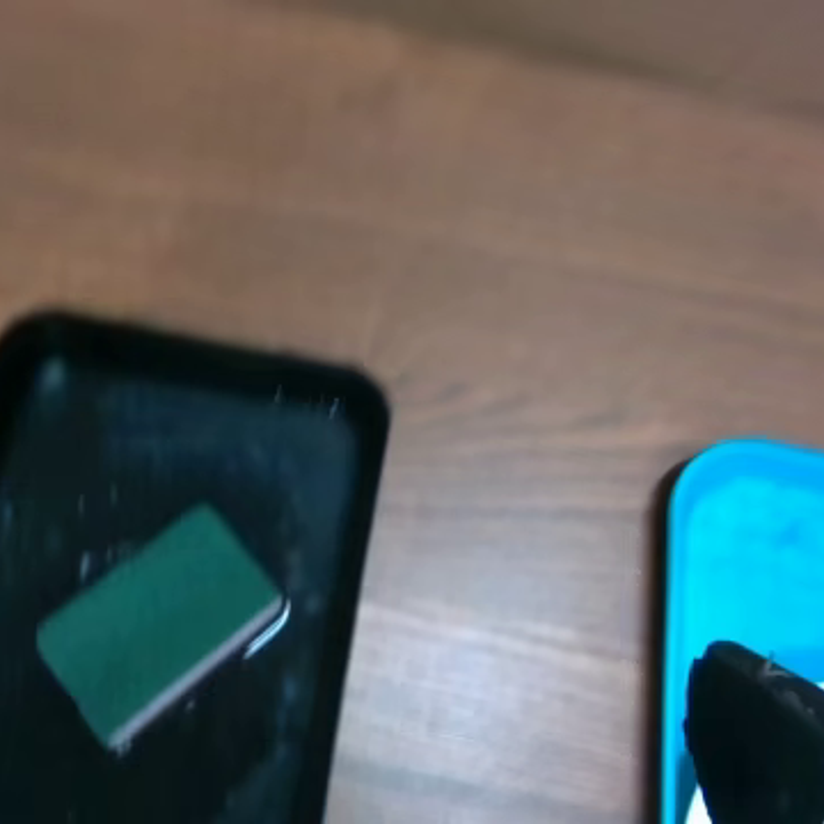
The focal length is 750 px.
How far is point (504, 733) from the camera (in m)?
0.328
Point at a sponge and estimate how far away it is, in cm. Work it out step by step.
Position in the image: (136, 639)
Edges: (69, 693), (248, 554)
Apparent span = sqrt((248 - 69)**2 + (693 - 554)**2) = 227 px
Physical span ~ 8.8 cm
Depth = focal length * physical span / apparent span = 750 * 8.8 / 227 = 29.1 cm
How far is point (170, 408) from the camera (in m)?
0.369
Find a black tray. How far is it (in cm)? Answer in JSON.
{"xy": [131, 424], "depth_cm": 36.5}
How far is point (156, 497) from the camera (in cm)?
35.2
